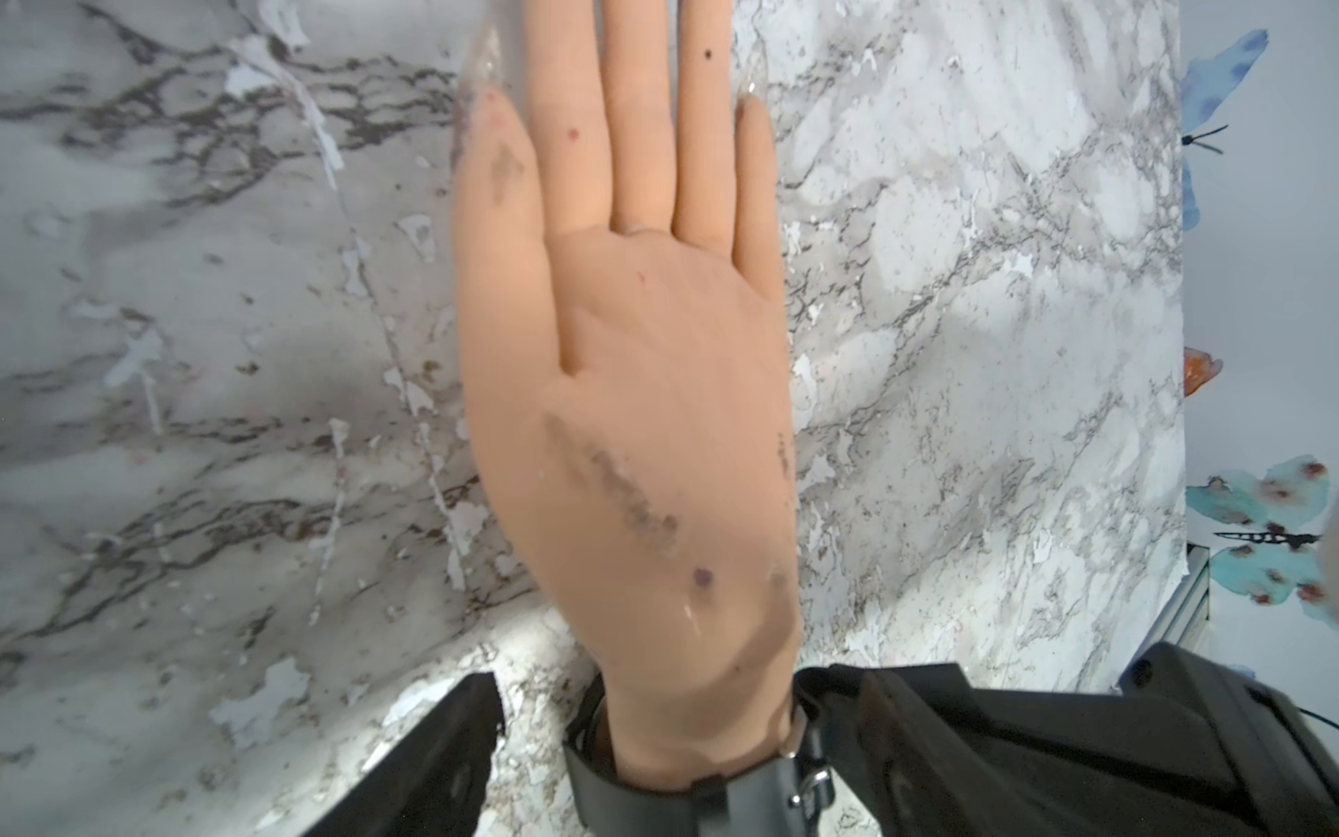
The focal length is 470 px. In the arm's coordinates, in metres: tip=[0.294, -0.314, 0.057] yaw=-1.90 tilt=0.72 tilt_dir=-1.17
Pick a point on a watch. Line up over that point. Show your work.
Watch: pixel (651, 801)
Where the gripper would land: (675, 692)
Gap right in the image ≈ -0.002 m
Gap up in the image ≈ -0.024 m
Image right, in the arm's axes = (cos(yaw), sin(yaw)) = (cos(-1.90), sin(-1.90)) = (-0.323, -0.946)
Image up, in the arm's axes = (-sin(yaw), cos(yaw)) = (0.946, -0.323)
Move = gap right × image right + gap up × image up = -0.002 × (-0.323, -0.946) + (-0.024) × (0.946, -0.323) = (-0.022, 0.010) m
Target = tip + move = (0.294, -0.314) + (-0.022, 0.010) = (0.272, -0.304) m
Distance to move = √((-0.022)² + 0.010²) = 0.024 m
Lined up to begin with (within 0.02 m)? 0.024 ≥ 0.02, so no
